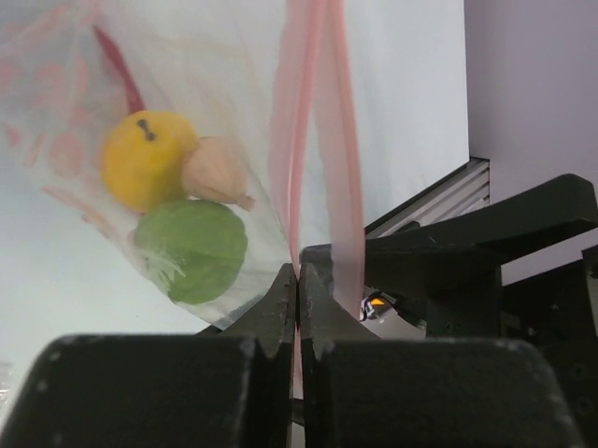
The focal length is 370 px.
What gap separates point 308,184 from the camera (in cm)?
46.6

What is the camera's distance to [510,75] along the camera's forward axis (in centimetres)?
60.4

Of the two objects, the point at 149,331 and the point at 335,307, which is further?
the point at 149,331

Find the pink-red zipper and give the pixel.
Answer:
(303, 140)

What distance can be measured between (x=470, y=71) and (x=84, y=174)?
0.65 meters

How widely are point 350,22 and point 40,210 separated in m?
0.39

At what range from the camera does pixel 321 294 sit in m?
0.10

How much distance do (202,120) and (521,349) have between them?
1.269 ft

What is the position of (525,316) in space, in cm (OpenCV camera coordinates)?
(10.2, 4.3, 16.0)

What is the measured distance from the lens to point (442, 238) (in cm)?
15.8

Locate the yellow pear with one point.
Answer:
[145,160]

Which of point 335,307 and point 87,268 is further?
point 87,268

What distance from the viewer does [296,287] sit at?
11.4 centimetres

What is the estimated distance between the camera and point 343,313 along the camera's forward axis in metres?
0.09

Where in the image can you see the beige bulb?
(215, 173)

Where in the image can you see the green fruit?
(192, 247)

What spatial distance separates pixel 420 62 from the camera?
0.53 metres

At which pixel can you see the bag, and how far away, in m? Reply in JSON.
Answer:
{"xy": [234, 75], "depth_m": 0.389}

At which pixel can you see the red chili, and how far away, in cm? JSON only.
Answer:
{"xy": [117, 61], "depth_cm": 32.5}

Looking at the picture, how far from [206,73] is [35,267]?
0.815 feet

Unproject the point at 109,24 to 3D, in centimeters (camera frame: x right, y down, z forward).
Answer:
(-16.5, -17.2, 31.1)

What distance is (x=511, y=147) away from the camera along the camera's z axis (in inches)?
26.32
